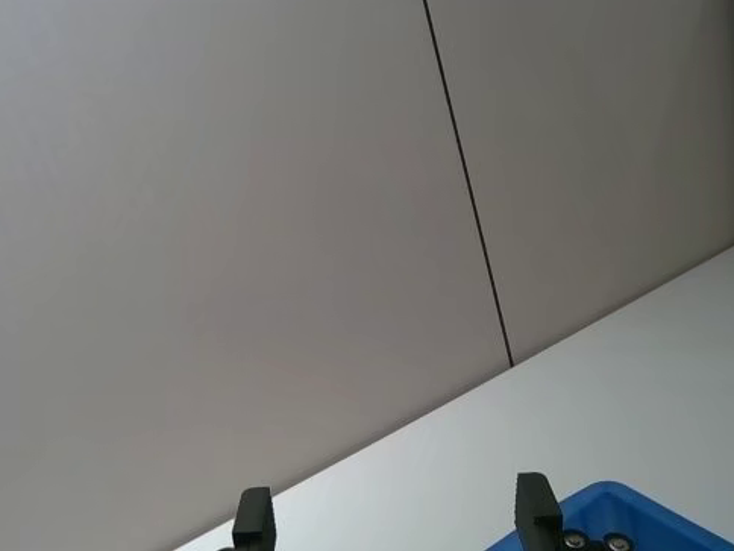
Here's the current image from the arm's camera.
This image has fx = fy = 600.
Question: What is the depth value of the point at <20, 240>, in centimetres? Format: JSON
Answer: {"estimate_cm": 43.3}

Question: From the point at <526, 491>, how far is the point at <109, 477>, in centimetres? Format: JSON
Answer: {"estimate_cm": 41.4}

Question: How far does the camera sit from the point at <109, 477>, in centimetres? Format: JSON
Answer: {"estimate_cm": 47.5}

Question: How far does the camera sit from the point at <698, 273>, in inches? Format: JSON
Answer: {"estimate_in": 29.9}

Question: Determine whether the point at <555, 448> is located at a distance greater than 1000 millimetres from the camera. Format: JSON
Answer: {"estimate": false}

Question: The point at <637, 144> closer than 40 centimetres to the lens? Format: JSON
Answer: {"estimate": false}

